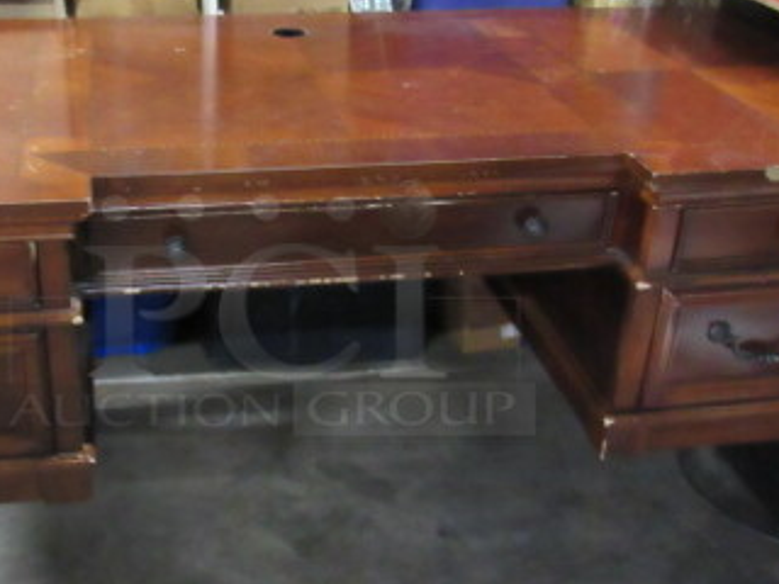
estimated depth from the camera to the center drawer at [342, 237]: 175 cm
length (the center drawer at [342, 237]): 65 cm
